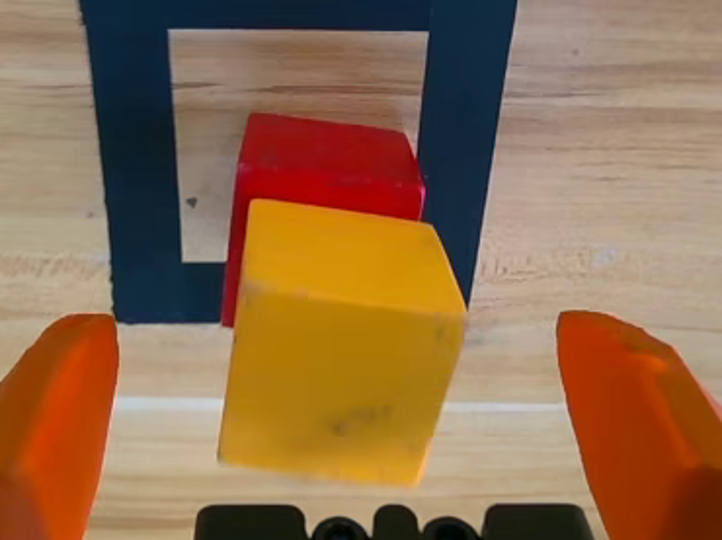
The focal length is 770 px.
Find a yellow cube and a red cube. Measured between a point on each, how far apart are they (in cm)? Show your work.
Yellow cube: pixel (350, 320), depth ≈ 13.0 cm
Red cube: pixel (311, 162), depth ≈ 16.5 cm
Offset in the image plane ≈ 3.4 cm
Depth offset = 16.5 − 13.0 = 3.5 cm
Distance = √(offset in the image plane² + depth offset²) = √(3.4² + 3.5²) = 4.9 cm
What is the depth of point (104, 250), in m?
0.211
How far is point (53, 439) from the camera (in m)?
0.108
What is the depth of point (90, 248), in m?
0.210
